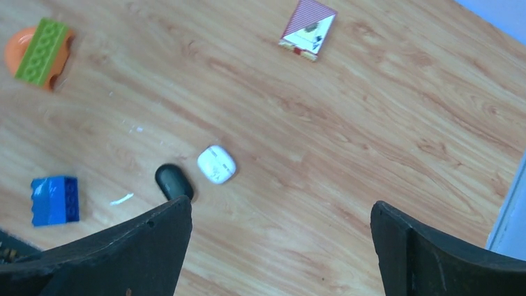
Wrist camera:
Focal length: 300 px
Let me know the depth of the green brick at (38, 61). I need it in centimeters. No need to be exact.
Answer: 42 centimeters
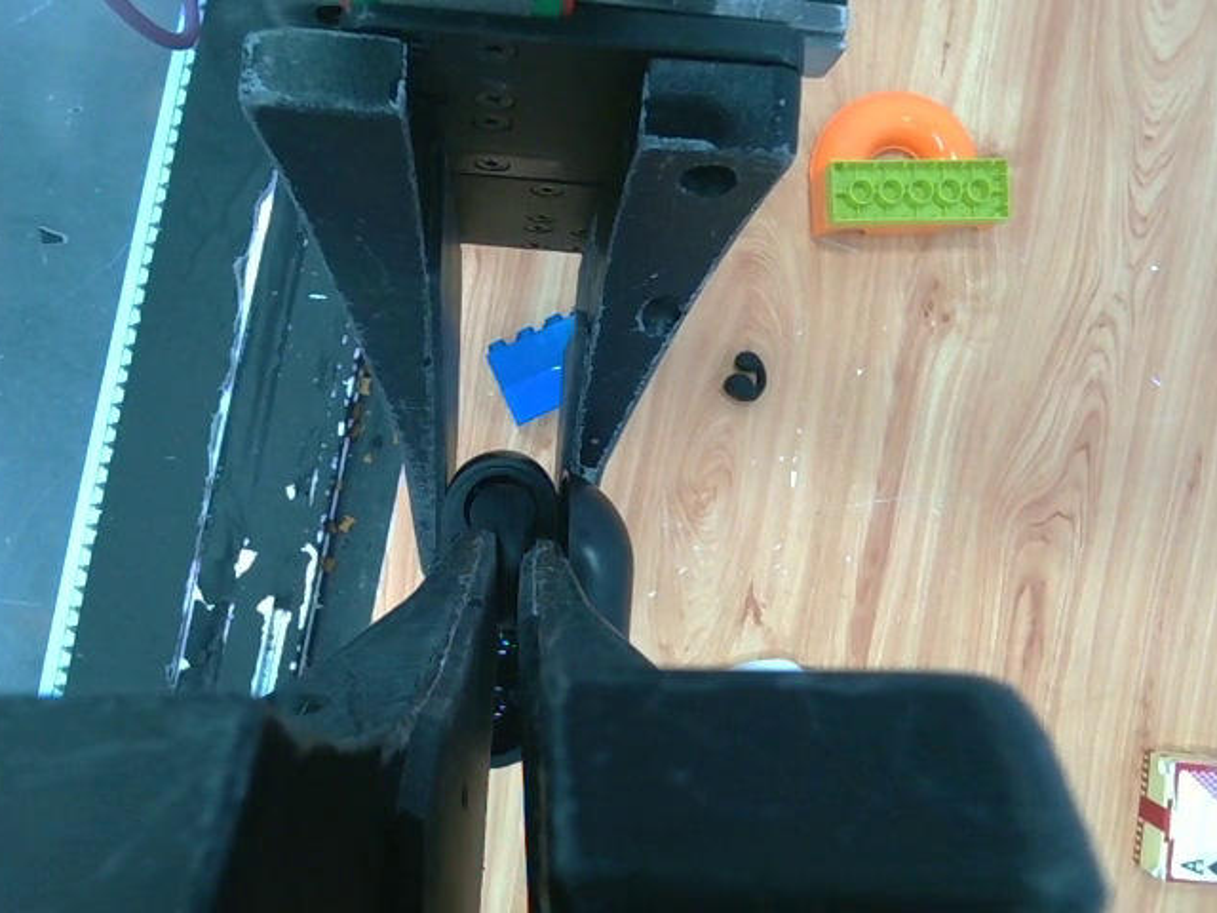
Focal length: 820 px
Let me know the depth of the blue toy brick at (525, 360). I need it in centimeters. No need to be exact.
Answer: 41 centimeters
